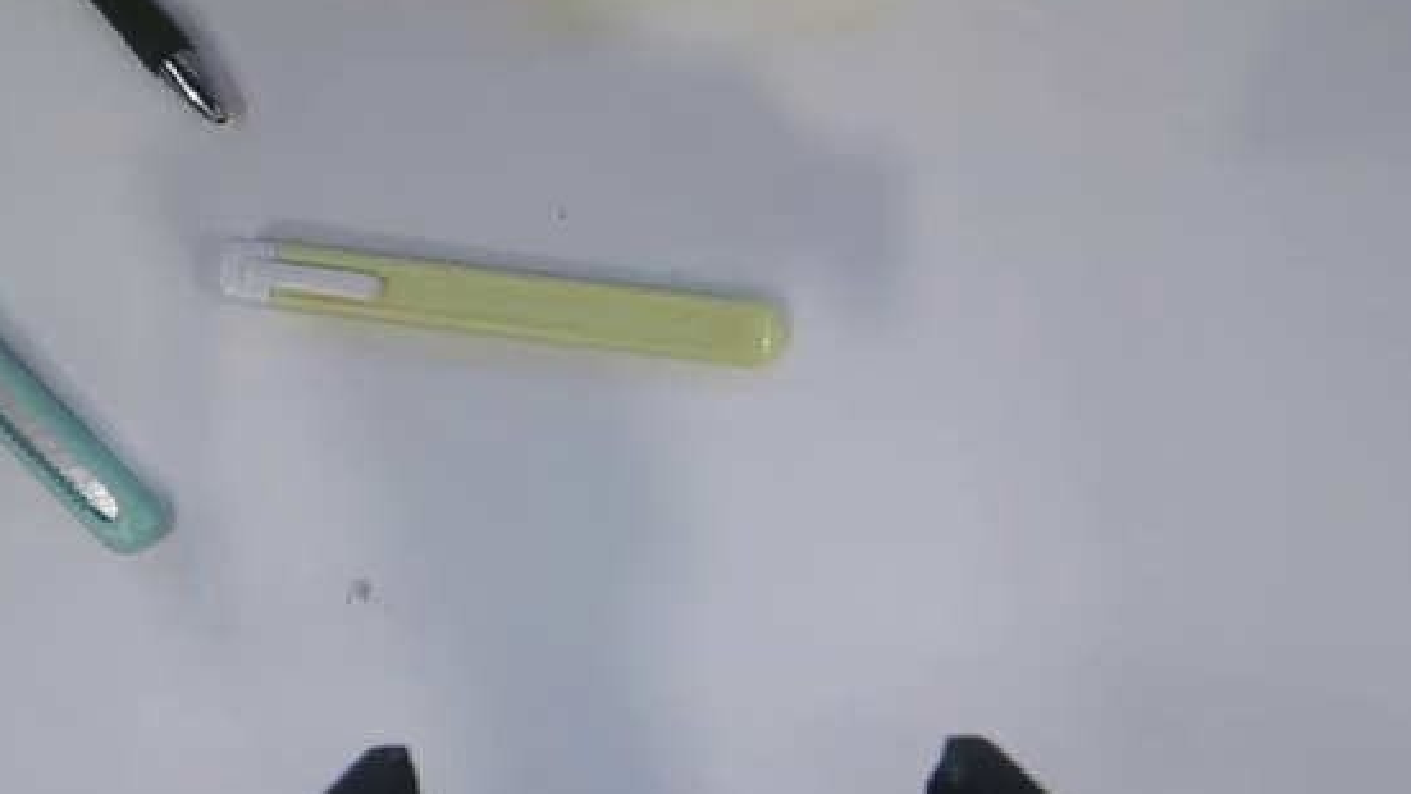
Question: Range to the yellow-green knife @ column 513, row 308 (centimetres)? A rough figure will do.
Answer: Somewhere near 29 centimetres.

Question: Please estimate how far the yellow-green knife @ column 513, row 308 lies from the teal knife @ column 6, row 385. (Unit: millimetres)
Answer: The distance is about 123 millimetres.

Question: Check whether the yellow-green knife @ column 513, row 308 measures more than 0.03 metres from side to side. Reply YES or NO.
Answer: NO

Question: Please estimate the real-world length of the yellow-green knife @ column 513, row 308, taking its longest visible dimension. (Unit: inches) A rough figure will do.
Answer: It comes to about 5 inches.

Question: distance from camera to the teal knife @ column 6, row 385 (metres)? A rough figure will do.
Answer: 0.30 metres, roughly.

